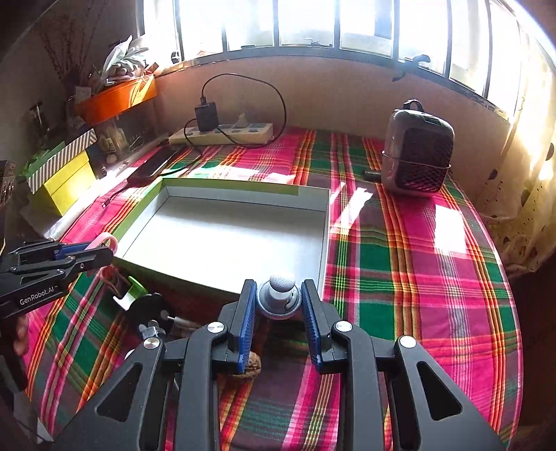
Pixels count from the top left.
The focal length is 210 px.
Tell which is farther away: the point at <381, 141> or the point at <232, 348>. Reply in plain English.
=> The point at <381, 141> is deeper.
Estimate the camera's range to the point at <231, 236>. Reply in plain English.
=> That's 24.2 centimeters.
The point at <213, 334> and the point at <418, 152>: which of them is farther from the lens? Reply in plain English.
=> The point at <418, 152>, by depth.
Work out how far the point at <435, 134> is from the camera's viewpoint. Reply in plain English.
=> 20.9 centimeters.
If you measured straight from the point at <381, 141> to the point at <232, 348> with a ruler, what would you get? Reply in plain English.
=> About 54.1 centimeters, straight-line.
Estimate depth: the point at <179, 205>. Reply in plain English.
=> Maybe 28.5 centimeters.
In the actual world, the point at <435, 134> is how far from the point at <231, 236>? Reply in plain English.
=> About 30.4 centimeters apart.
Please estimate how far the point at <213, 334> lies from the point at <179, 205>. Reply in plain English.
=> ~25.5 centimeters
